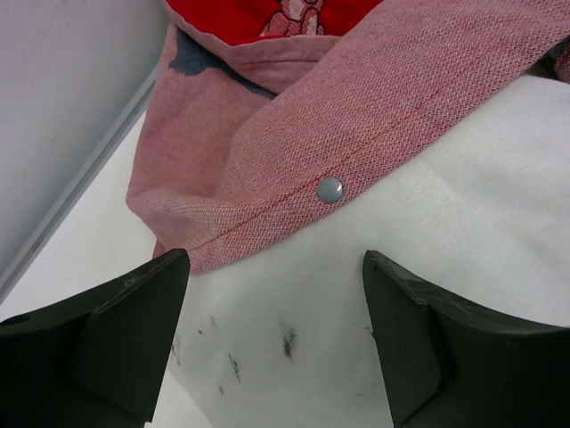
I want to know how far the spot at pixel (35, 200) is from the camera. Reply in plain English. In camera coordinates, the spot at pixel (35, 200) has a depth of 40.3 cm.
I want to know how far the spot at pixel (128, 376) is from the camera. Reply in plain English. In camera coordinates, the spot at pixel (128, 376) has a depth of 9.7 cm.
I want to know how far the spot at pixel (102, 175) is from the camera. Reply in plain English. In camera coordinates, the spot at pixel (102, 175) has a depth of 39.6 cm.
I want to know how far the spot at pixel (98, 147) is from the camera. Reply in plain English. In camera coordinates, the spot at pixel (98, 147) has a depth of 41.0 cm.
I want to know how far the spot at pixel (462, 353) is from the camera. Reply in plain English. In camera coordinates, the spot at pixel (462, 353) has a depth of 6.5 cm.
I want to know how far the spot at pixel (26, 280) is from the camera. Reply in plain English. In camera coordinates, the spot at pixel (26, 280) has a depth of 43.3 cm.
